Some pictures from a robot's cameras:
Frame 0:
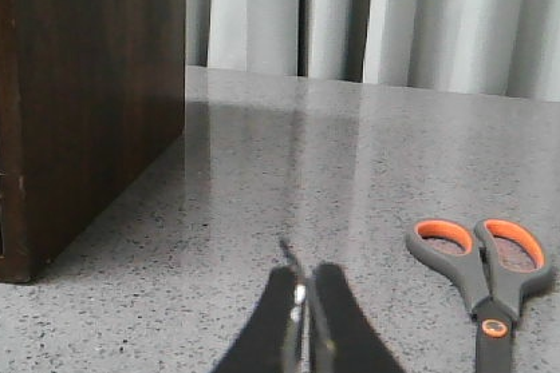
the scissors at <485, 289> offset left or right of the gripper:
Right: 8.8 cm.
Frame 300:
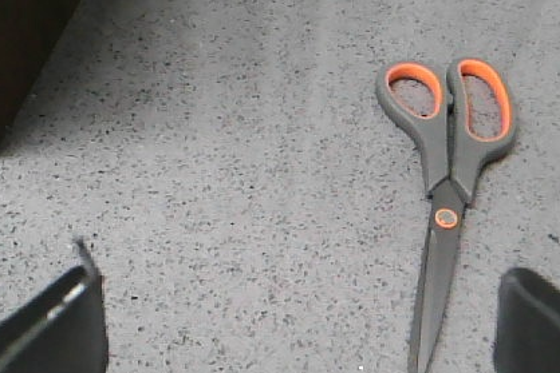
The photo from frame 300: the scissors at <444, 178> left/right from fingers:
Right: 6.9 cm.
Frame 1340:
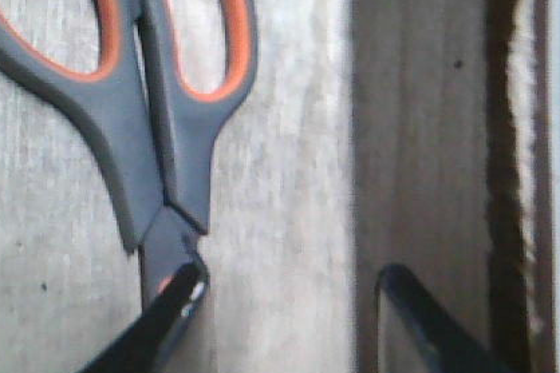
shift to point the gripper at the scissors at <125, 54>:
Left: 5.0 cm, up: 2.8 cm.
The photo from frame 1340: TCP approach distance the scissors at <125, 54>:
7.8 cm.
